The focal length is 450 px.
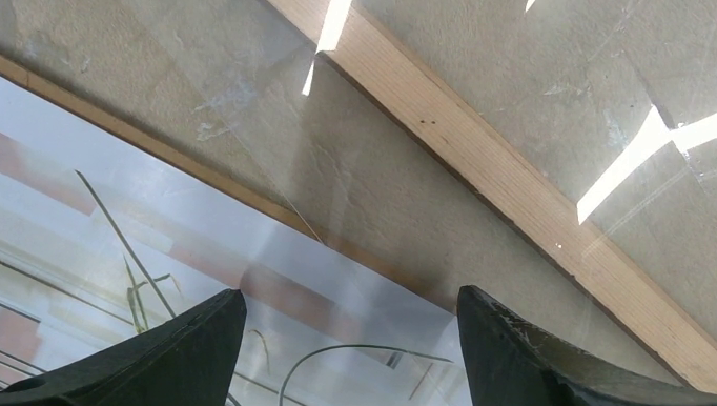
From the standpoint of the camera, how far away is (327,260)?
154mm

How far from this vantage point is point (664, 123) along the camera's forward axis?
15.4 cm

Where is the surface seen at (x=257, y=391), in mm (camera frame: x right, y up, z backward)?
(-36, -68, -161)

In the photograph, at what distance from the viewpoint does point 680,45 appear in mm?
150

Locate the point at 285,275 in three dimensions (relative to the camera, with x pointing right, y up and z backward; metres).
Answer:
(-0.025, -0.025, -0.155)

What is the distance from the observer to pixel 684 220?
6.29 inches

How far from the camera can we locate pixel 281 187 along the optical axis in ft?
0.501

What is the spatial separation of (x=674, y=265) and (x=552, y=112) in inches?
2.99

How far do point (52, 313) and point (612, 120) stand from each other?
0.203 metres

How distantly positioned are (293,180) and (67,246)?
0.077 meters

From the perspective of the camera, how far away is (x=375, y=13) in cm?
14.5

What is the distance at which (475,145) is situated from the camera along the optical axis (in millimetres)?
133

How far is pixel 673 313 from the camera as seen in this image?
0.481ft

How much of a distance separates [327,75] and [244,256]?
0.066m

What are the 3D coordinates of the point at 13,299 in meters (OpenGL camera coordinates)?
(-0.116, -0.032, -0.153)

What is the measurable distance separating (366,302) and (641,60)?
12.5cm

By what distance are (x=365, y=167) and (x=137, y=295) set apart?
0.089 metres

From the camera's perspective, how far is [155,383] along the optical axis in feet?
0.283
